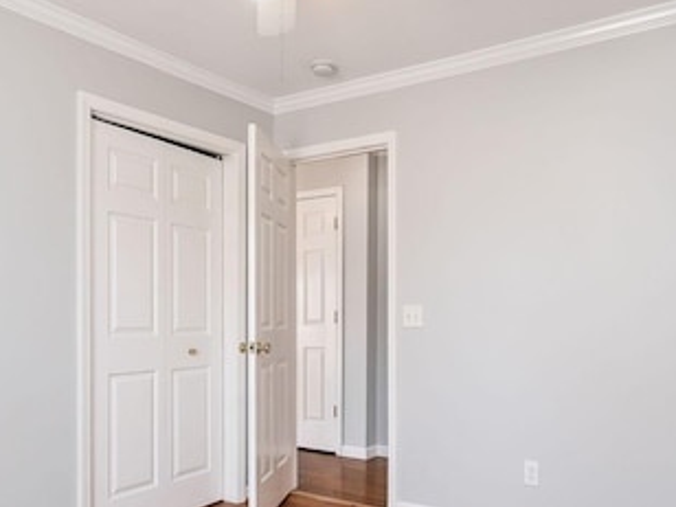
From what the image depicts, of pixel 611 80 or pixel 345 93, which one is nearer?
pixel 611 80

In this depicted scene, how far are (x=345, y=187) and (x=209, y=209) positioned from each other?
1.53 meters

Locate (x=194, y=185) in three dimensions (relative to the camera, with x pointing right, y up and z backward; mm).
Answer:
(-778, 362, -3617)

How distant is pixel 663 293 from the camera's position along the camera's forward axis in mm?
2579

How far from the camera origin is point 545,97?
118 inches

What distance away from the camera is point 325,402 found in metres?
4.92

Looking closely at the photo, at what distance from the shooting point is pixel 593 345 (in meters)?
2.74

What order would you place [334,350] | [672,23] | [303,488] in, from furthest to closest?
1. [334,350]
2. [303,488]
3. [672,23]

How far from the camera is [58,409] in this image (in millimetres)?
2863

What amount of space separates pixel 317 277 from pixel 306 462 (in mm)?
1441

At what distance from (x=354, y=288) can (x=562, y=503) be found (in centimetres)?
245

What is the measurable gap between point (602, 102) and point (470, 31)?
0.70 metres

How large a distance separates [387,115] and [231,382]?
1.78 meters

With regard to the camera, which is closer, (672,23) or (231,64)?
(672,23)

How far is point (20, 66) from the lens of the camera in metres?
2.87

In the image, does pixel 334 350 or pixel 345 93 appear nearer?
pixel 345 93

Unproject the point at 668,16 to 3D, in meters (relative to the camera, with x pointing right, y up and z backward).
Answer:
(1.44, 1.02, -2.66)

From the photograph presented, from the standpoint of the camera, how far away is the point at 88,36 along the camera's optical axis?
310 centimetres

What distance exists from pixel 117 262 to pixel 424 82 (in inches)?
72.3

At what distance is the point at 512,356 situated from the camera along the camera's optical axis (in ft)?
9.78

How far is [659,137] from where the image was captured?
2.66 m

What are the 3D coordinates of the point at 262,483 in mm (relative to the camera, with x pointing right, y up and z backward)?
(-379, -1200, -3173)

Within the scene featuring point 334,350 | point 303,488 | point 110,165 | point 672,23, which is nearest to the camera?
point 672,23
